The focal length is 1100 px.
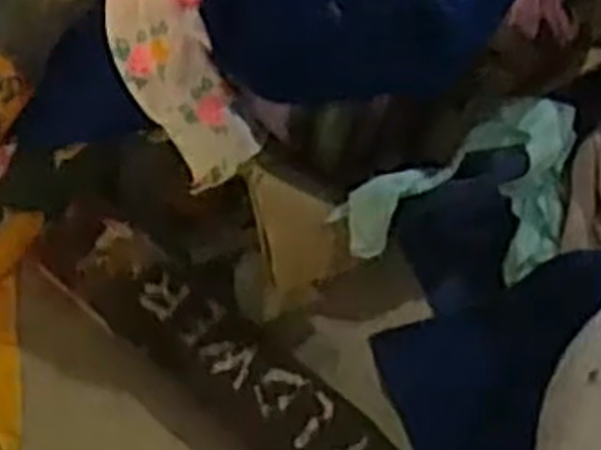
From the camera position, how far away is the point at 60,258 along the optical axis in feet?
1.877

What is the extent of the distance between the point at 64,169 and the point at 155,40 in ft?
0.352

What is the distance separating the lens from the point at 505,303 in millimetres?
585

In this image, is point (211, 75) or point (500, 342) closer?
point (211, 75)

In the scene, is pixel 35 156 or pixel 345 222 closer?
pixel 345 222

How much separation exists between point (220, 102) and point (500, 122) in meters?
0.150

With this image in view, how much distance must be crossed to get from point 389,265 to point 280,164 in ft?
0.296

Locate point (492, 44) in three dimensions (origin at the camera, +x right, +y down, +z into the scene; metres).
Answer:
(0.094, -0.089, 0.550)

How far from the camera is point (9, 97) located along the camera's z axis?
57.9 centimetres

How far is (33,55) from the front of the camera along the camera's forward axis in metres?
0.631

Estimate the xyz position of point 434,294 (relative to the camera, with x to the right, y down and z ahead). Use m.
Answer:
(0.071, 0.037, 0.594)

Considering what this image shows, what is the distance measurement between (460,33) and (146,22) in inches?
5.92

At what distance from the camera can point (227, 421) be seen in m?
0.553

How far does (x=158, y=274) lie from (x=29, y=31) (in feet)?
0.568

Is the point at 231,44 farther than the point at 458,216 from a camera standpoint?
No

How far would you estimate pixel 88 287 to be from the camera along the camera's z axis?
569 mm

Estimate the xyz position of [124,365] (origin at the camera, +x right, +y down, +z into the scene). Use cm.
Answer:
(-9.1, 7.3, 56.2)

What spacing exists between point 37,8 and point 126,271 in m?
0.175

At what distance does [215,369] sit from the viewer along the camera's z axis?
0.554m

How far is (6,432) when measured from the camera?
0.548 meters

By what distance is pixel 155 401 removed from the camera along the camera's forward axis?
559 millimetres
